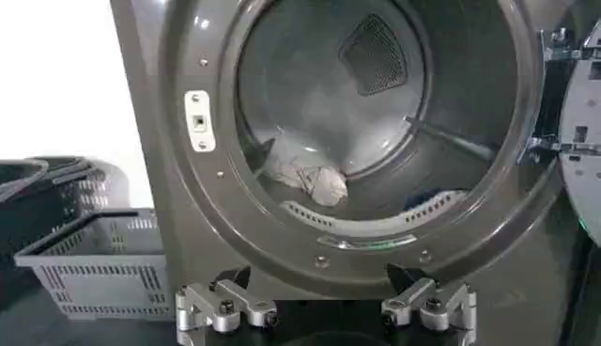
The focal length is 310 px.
Between the dryer located at [179, 216] and the clothes located at [305, 177], the object deeper in the scene is the clothes.
From where the picture was taken, the spot at [46, 317] is about 7.7 centimeters away.
The depth of the spot at [438, 112] is 8.6 centimeters.
In this image, the depth of the spot at [270, 24] is roughly 8.9 centimeters.
